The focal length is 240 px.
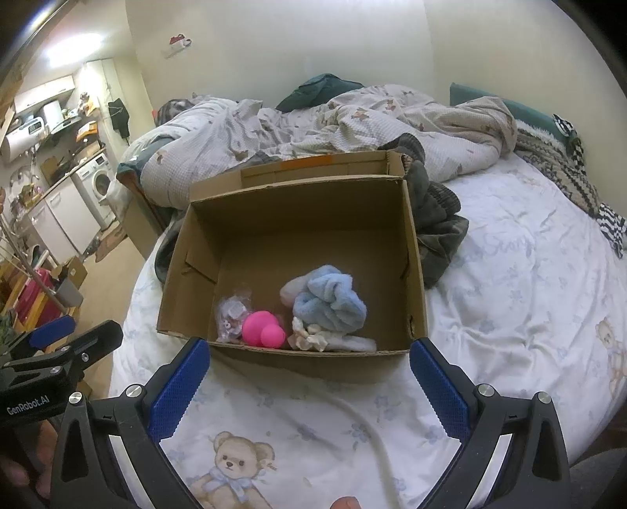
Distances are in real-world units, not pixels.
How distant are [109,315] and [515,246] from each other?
1.764 meters

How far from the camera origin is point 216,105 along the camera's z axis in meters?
0.942

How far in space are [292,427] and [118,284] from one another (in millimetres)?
1613

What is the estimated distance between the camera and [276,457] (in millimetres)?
196

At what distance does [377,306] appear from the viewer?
28.9cm

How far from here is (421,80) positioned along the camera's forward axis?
1.166 m

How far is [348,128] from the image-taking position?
1.576 feet

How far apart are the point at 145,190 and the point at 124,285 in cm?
108.2

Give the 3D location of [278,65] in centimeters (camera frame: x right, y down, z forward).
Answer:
(-22.1, -136.5, 114.9)

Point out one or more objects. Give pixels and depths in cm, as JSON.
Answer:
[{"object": "open cardboard box", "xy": [297, 219], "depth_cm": 32.9}, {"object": "pink soft toy", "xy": [261, 329], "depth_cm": 26.1}, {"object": "fluffy light-blue cloth", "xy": [331, 303], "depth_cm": 24.3}, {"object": "camouflage garment", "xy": [438, 227], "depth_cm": 30.7}]

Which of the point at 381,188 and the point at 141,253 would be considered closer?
the point at 381,188

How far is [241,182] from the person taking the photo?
0.446 meters

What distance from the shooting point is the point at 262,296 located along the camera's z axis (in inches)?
12.95

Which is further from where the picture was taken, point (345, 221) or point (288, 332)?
point (345, 221)

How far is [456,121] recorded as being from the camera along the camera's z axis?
23.36 inches

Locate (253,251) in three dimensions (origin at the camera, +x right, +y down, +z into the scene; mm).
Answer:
(-90, -30, 366)

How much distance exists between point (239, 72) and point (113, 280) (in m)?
1.681

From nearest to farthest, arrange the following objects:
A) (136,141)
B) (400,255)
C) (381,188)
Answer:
1. (381,188)
2. (400,255)
3. (136,141)
